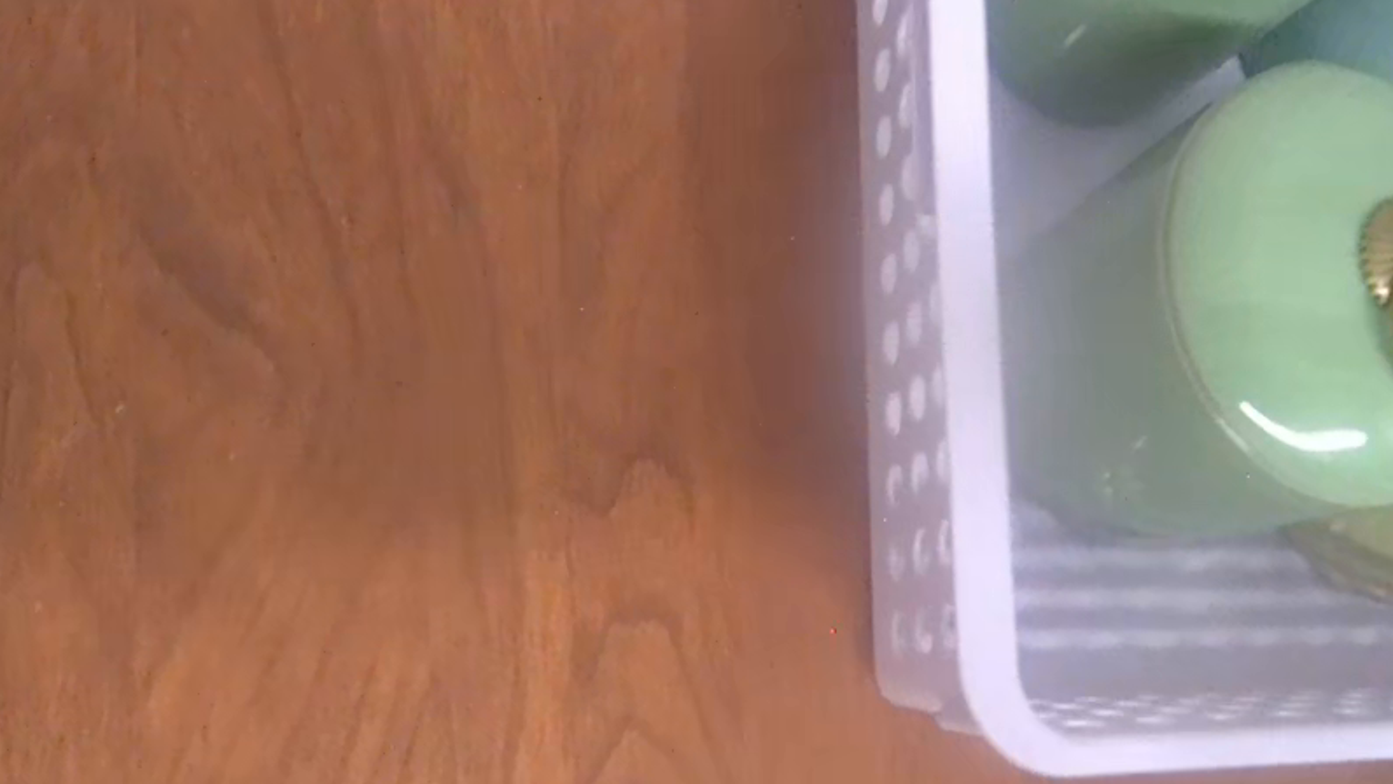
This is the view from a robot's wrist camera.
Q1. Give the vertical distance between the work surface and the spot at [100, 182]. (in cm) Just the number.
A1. 0.0

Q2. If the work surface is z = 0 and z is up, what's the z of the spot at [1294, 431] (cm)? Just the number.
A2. 8.5

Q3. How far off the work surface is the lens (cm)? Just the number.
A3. 25.8

